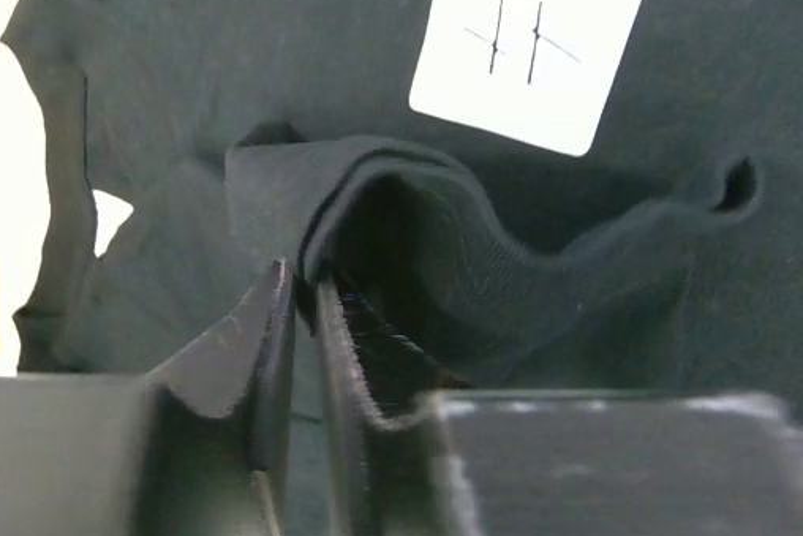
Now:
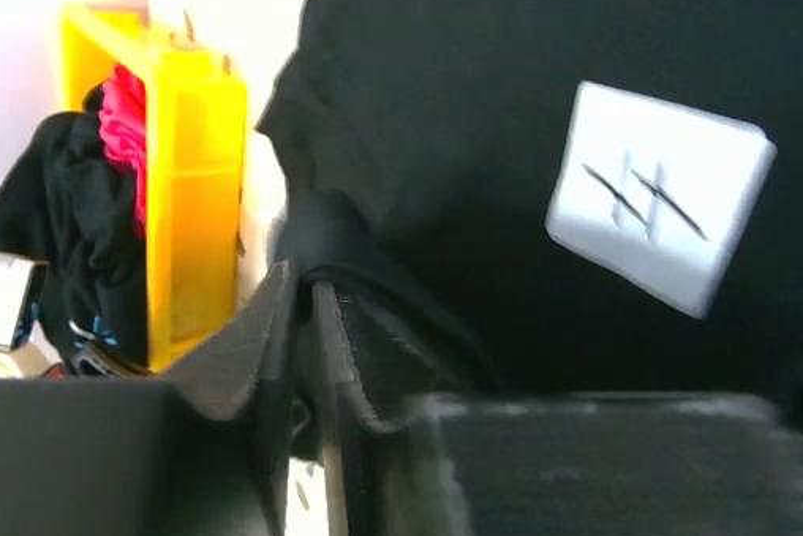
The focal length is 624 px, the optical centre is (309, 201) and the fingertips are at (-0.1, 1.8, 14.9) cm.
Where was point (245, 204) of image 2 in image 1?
out of view
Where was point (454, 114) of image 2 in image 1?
out of view
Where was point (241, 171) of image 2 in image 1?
out of view
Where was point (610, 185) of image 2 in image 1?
[485, 38]
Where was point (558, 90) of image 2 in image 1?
out of view
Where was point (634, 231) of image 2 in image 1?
[513, 82]
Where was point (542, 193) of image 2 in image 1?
[404, 62]
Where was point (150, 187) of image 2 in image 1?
out of view
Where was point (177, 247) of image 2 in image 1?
out of view
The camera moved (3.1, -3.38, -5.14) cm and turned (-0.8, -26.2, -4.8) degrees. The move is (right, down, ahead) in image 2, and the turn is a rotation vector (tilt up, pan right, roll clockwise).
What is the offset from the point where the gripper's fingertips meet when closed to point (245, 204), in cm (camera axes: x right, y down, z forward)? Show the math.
Match in image 1: out of view, so can't triangulate
Depth ~ 39.2 cm
Right of the camera = (x - centre x) * depth / focal length = (245 - 309) * 39.2 / 624 = -4.0 cm
Down from the camera = (y - centre y) * depth / focal length = (204 - 201) * 39.2 / 624 = 0.2 cm
Offset = (right, down, depth) - fingertips = (-4.0, 0.2, 39.2) - (-0.1, 1.8, 14.9) = (-3.9, -1.6, 24.3) cm
Would the fingertips close on that exact spot? no
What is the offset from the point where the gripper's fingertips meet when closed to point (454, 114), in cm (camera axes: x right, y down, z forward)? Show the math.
Match in image 1: out of view, so can't triangulate
Depth ~ 22.5 cm
Right of the camera = (x - centre x) * depth / focal length = (454 - 309) * 22.5 / 624 = 5.2 cm
Down from the camera = (y - centre y) * depth / focal length = (114 - 201) * 22.5 / 624 = -3.1 cm
Offset = (right, down, depth) - fingertips = (5.2, -3.1, 22.5) - (-0.1, 1.8, 14.9) = (5.3, -4.9, 7.6) cm
Would the fingertips close on that exact spot? no
